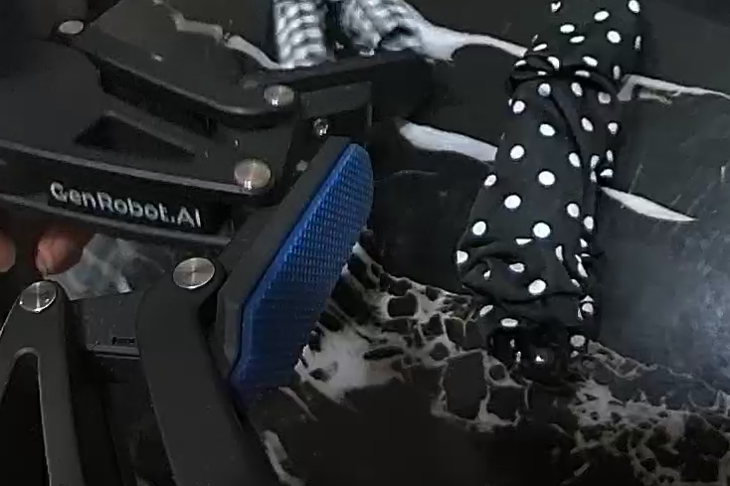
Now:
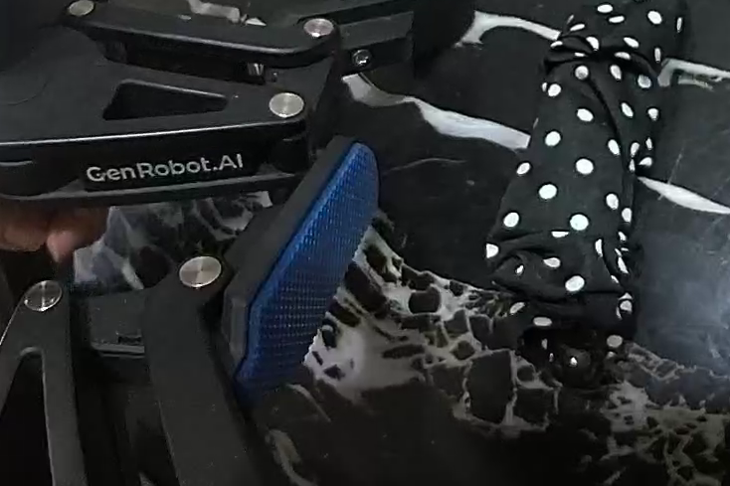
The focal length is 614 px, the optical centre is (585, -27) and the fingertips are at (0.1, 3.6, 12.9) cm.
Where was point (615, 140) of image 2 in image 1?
[576, 153]
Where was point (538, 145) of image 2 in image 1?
[504, 158]
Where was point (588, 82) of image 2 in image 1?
[550, 99]
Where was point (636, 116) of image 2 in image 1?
[595, 130]
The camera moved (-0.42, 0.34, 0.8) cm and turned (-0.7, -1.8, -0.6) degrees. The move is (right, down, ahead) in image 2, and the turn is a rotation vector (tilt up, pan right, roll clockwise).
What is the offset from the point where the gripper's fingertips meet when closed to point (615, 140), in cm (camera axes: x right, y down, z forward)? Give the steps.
Match in image 1: (576, 153)
Lens distortion: small
Corrected for the turn = (576, 153) rotated by (0.7, 1.8, 0.6) degrees = (593, 145)
Parallax in x = 593 - 615 = -22 px
Pixels from centre = 593 - 585 = 8 px
Depth = (focal length * move right - pixels from centre * move ahead) / parallax = (614 * (-0.42) - 8 * 0.8) / (-22) = (-257.88 - 6.4) / (-22) = -264.28 / (-22) = 12.0 cm
Right of the camera = (x - centre x) * depth / focal length = (615 - 585) * 12.0 / 614 = 0.6 cm
Down from the camera = (y - centre y) * depth / focal length = (140 - (-27)) * 12.0 / 614 = 3.3 cm
From the fingertips = (right, down, depth) - fingertips = (0.6, 3.3, 12.0) - (0.1, 3.6, 12.9) = (0.5, -0.3, -0.9) cm
Between the fingers? yes
